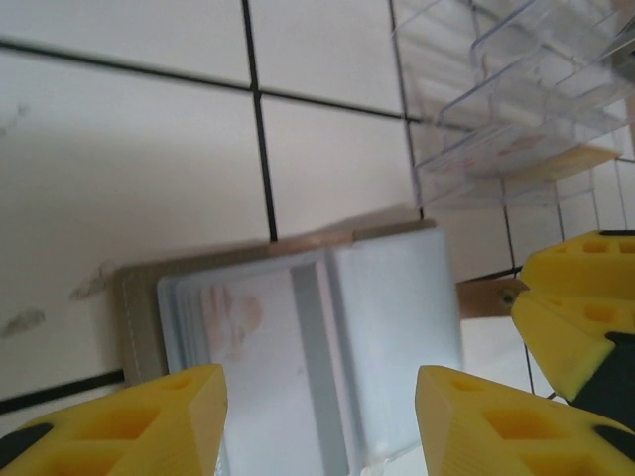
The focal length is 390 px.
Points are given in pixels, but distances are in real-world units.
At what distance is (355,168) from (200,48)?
86 millimetres

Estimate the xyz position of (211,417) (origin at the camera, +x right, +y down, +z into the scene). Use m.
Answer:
(-0.022, 0.038, 0.084)

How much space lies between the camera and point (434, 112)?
9.48 inches

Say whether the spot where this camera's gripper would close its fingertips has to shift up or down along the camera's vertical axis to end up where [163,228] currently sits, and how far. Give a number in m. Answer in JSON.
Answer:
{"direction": "up", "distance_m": 0.038}

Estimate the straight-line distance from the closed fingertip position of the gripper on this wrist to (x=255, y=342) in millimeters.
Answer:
47

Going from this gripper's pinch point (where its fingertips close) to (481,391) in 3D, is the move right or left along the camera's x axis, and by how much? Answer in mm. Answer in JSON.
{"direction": "right", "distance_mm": 31}

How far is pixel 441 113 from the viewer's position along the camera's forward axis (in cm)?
24.4

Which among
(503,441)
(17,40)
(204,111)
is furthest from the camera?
(204,111)

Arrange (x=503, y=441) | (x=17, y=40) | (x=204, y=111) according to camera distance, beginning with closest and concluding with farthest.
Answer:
(x=503, y=441) → (x=17, y=40) → (x=204, y=111)

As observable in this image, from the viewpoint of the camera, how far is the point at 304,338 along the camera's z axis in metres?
0.148

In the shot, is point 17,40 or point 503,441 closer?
point 503,441

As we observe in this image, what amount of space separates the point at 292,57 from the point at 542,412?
0.538 feet

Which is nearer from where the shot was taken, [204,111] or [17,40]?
[17,40]

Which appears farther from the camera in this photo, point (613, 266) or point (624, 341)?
point (613, 266)

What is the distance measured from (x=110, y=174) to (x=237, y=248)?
0.163 ft

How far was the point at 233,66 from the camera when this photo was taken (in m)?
0.157

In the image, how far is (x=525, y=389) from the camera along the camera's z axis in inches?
10.66

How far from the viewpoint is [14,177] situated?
4.29 inches

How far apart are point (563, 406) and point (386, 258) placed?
4.24 inches

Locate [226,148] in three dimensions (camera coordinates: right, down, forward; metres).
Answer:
(-0.034, -0.035, 0.151)

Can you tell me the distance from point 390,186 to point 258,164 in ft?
0.259

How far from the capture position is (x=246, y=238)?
0.152 m

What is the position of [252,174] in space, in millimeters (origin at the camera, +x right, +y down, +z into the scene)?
(-25, -26, 157)

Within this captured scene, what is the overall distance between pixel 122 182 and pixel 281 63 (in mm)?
89

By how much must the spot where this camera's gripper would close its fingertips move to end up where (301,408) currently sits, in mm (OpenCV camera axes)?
(-7, 28, 50)

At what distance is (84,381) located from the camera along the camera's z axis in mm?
113

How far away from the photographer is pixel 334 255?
164 mm
